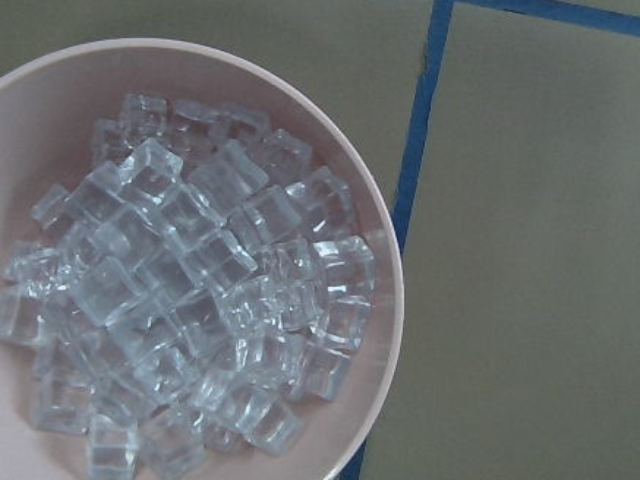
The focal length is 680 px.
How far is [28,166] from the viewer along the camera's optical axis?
315mm

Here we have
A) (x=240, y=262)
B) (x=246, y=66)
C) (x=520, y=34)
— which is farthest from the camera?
(x=520, y=34)

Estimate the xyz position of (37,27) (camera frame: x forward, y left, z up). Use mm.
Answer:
(361, 146, 110)

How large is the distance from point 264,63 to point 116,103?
0.083 meters

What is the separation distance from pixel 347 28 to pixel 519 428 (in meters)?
0.229

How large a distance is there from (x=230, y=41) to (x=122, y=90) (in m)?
0.078

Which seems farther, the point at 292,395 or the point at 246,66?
the point at 292,395

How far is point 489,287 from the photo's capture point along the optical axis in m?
0.351

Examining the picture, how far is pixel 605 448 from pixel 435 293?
0.123 m

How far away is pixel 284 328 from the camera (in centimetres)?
30.9

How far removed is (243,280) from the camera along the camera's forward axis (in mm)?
304

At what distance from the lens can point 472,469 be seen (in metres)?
0.356

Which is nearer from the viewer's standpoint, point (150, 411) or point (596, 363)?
point (150, 411)

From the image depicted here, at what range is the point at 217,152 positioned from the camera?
0.306 meters

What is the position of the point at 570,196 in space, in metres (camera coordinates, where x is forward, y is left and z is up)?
(0.346, -0.131, 0.023)

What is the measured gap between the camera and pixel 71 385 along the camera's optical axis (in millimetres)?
321

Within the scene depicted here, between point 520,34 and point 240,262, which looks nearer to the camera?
point 240,262

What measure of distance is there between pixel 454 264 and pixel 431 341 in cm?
4.3

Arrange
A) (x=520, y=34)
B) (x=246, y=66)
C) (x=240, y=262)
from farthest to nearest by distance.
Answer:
1. (x=520, y=34)
2. (x=240, y=262)
3. (x=246, y=66)

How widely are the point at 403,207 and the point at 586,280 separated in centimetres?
10.4

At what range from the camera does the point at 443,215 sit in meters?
0.351

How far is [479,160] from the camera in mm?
349

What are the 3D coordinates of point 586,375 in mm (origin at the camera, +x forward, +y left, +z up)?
(350, -141, -72)
